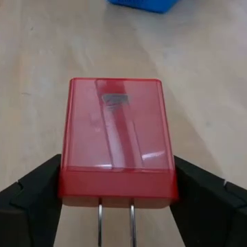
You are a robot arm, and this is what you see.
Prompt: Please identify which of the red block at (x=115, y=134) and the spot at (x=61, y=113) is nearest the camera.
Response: The red block at (x=115, y=134).

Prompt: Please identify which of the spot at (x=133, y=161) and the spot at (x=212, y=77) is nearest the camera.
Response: The spot at (x=133, y=161).

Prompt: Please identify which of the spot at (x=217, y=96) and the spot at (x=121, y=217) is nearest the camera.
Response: The spot at (x=121, y=217).

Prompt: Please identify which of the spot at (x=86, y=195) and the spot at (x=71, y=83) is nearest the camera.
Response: The spot at (x=86, y=195).

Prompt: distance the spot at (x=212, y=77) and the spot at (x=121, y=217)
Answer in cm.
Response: 15.1 cm.

